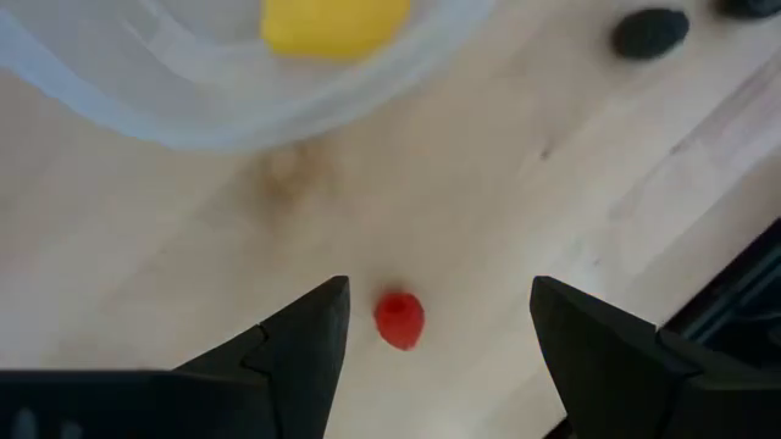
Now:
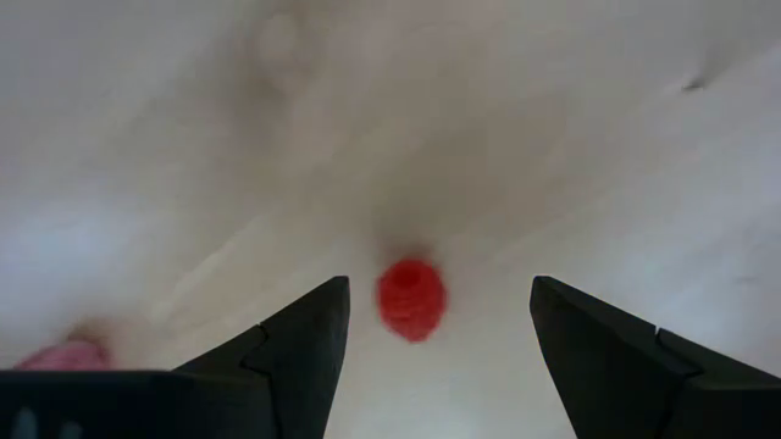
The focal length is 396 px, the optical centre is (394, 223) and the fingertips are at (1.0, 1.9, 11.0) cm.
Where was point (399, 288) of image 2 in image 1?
[391, 313]
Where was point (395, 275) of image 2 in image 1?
[387, 305]
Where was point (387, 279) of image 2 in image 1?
[381, 309]
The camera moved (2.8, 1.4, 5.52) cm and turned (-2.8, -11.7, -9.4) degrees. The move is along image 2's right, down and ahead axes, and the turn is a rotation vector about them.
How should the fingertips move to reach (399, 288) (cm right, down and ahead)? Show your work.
In image 1: (391, 313)
Lens distortion: small
Corrected for the turn = (391, 313) rotated by (2.8, 11.7, 9.4) degrees = (459, 299)
Parallax in x = 459 - 399 = 60 px
Pixels from centre = 459 - 394 = 65 px
Depth = (focal length * move right - pixels from centre * move ahead) / parallax = (396 * 2.8 - 65 * 5.52) / 60 = (1108.8 - 358.8) / 60 = 750 / 60 = 12.5 cm
Right of the camera = (x - centre x) * depth / focal length = (399 - 394) * 12.5 / 396 = 0.2 cm
Down from the camera = (y - centre y) * depth / focal length = (288 - 223) * 12.5 / 396 = 2.1 cm
From the fingertips = (right, down, depth) - fingertips = (0.2, 2.1, 12.5) - (1.0, 1.9, 11.0) = (-0.8, 0.2, 1.5) cm
If I closed now, would that point be between the fingertips? maybe
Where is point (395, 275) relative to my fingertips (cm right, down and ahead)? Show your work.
In image 1: (387, 305)
Lens distortion: small
Corrected for the turn = (387, 305) rotated by (2.8, 11.7, 9.4) degrees = (456, 290)
Parallax in x = 456 - 395 = 61 px
Pixels from centre = 456 - 394 = 62 px
Depth = (focal length * move right - pixels from centre * move ahead) / parallax = (396 * 2.8 - 62 * 5.52) / 61 = (1108.8 - 342.24) / 61 = 766.56 / 61 = 12.6 cm
Right of the camera = (x - centre x) * depth / focal length = (395 - 394) * 12.6 / 396 = 0.0 cm
Down from the camera = (y - centre y) * depth / focal length = (275 - 223) * 12.6 / 396 = 1.7 cm
From the fingertips = (right, down, depth) - fingertips = (0.0, 1.7, 12.6) - (1.0, 1.9, 11.0) = (-1.0, -0.2, 1.6) cm
If I closed now, would that point be between the fingertips? no
